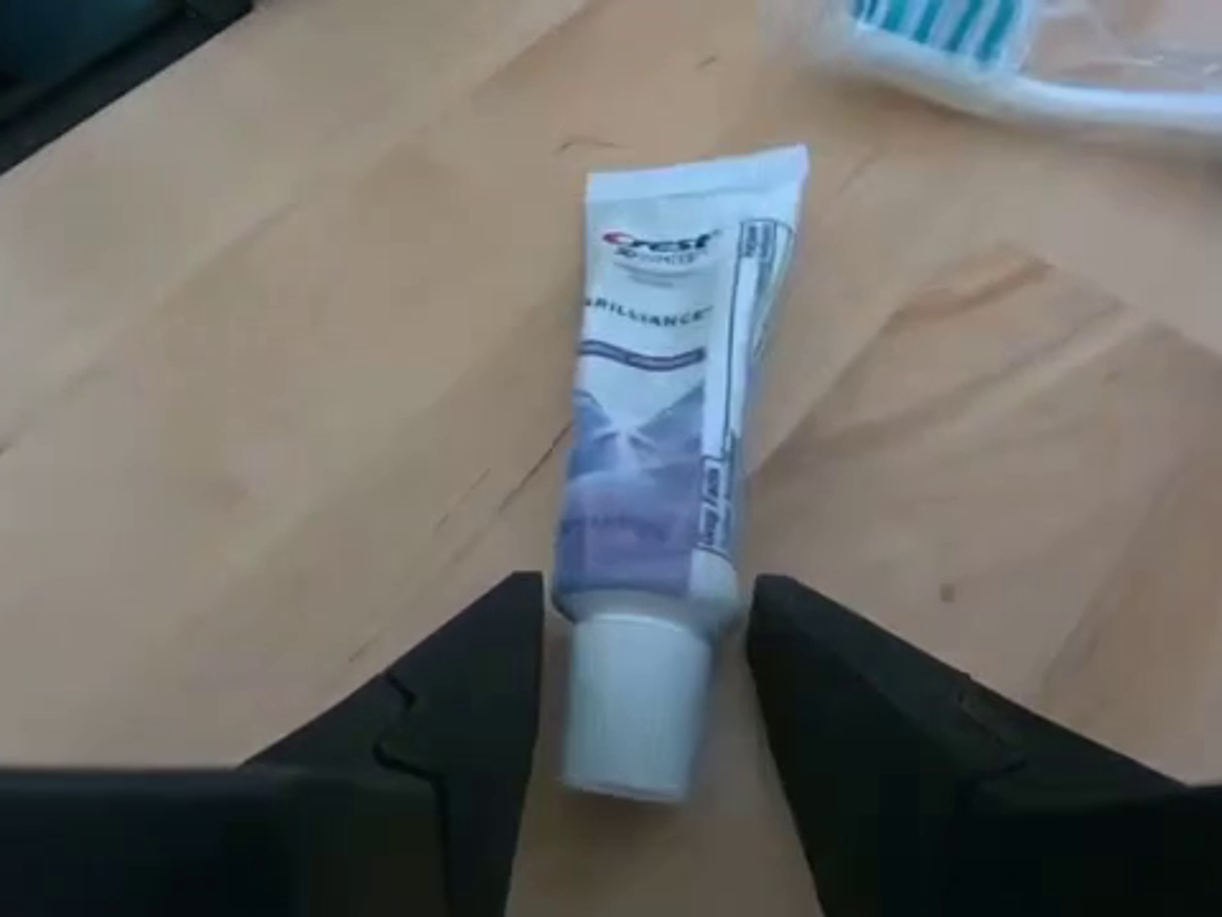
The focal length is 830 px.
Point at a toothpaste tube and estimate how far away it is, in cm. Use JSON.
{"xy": [691, 225], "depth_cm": 12.0}
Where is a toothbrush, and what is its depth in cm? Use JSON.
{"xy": [935, 47], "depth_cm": 14.2}
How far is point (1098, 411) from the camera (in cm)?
12.3
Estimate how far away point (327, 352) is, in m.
0.134
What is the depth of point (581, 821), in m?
0.102
